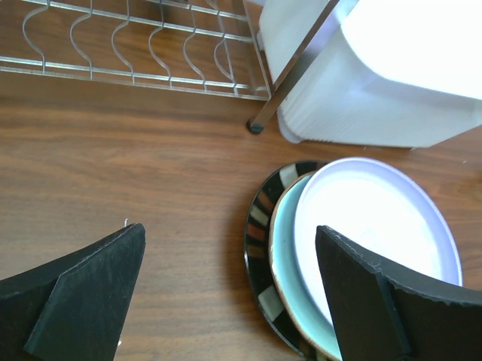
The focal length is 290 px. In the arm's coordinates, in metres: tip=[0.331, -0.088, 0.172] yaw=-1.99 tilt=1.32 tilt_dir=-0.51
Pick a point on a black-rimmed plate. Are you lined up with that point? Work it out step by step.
Black-rimmed plate: pixel (260, 218)
Going straight down, the gripper lands at: (176, 277)
Error right in the image: about 0.073 m
Error up in the image: about 0.059 m
Image right, in the arm's axes = (cos(yaw), sin(yaw)) = (cos(-1.99), sin(-1.99)) = (-0.407, -0.913)
Image up, in the arm's axes = (-sin(yaw), cos(yaw)) = (0.913, -0.407)
Move = error right * image right + error up * image up = 0.073 * (-0.407, -0.913) + 0.059 * (0.913, -0.407) = (0.024, -0.091) m
Goal = tip + move = (0.331, -0.088) + (0.024, -0.091) = (0.355, -0.179) m
Distance to move = sqrt(0.024^2 + (-0.091)^2) = 0.094 m
Lined up (within 0.02 m)? 0.094 >= 0.02, so no
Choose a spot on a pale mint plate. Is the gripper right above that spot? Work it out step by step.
Pale mint plate: pixel (282, 248)
Going straight down, the gripper lands at: (176, 277)
Error right in the image: about 0.083 m
Error up in the image: about 0.022 m
Image right, in the arm's axes = (cos(yaw), sin(yaw)) = (cos(-1.99), sin(-1.99)) = (-0.407, -0.913)
Image up, in the arm's axes = (-sin(yaw), cos(yaw)) = (0.913, -0.407)
Move = error right * image right + error up * image up = 0.083 * (-0.407, -0.913) + 0.022 * (0.913, -0.407) = (-0.014, -0.085) m
Goal = tip + move = (0.331, -0.088) + (-0.014, -0.085) = (0.317, -0.173) m
Distance to move = sqrt((-0.014)^2 + (-0.085)^2) = 0.086 m
Lined up (within 0.02 m)? 0.086 >= 0.02, so no
